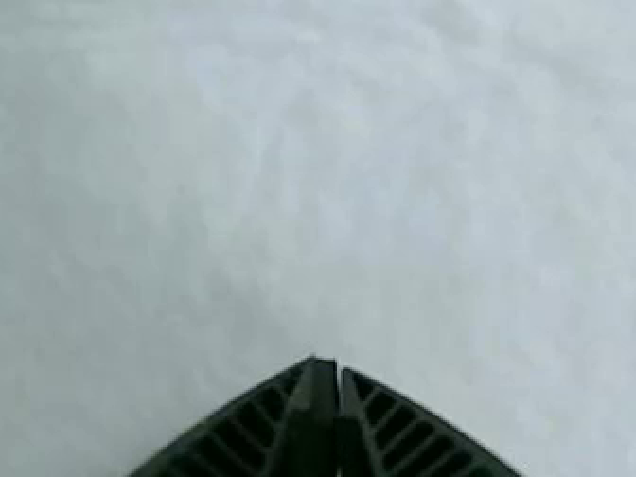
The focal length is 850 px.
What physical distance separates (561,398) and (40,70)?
0.12 meters

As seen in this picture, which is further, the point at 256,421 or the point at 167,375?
the point at 167,375

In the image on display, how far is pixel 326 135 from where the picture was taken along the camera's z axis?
0.525 feet

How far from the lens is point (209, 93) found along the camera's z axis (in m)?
0.17

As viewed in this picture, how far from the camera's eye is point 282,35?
0.17m

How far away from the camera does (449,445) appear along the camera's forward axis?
0.11 metres

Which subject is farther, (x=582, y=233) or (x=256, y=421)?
(x=582, y=233)

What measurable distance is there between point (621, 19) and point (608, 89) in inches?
0.54

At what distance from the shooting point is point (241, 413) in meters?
0.12

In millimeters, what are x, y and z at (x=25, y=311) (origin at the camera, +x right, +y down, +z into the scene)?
(-54, 14, 163)

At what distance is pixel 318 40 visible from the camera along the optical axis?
164 mm

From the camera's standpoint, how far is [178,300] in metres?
0.16

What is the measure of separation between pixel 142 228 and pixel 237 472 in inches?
2.64

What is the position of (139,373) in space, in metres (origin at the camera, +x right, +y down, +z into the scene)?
(-0.032, 0.025, 0.157)

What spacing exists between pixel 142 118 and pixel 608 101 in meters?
0.09

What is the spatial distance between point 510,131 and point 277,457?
3.03 inches

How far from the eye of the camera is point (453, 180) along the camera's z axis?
155mm

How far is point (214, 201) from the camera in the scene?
0.528 feet

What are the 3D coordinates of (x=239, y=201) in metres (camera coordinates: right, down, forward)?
(-0.015, -0.007, 0.160)

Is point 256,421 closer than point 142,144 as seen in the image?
Yes

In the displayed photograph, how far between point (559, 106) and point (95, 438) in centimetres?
10.3
